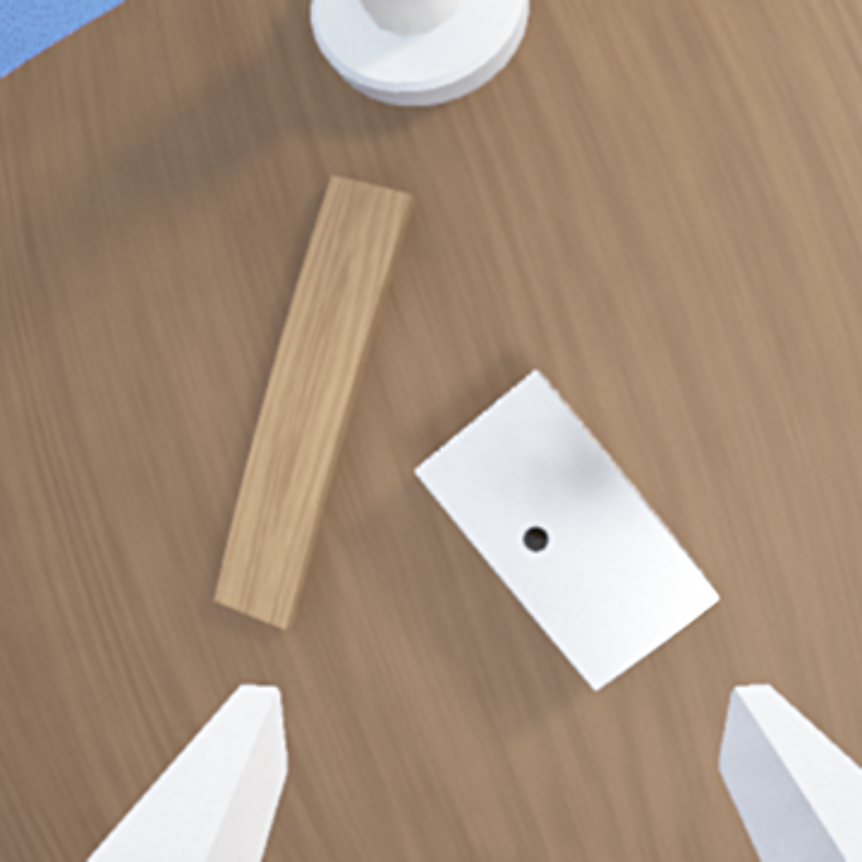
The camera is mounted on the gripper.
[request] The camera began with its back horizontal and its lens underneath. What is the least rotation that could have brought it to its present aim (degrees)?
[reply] 12 deg
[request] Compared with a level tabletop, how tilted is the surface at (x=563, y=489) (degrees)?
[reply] 0 deg
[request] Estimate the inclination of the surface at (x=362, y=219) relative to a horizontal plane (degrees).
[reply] 0 deg
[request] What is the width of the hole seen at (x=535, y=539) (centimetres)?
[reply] 1 cm
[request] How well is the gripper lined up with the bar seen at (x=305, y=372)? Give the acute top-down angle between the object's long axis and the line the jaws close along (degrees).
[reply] 74 deg
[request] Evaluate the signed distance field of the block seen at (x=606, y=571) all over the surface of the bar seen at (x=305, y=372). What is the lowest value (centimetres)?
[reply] 4 cm
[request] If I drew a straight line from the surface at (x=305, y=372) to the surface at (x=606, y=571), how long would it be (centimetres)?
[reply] 14 cm
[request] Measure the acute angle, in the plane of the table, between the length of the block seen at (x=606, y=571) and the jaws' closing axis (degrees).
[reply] 49 deg
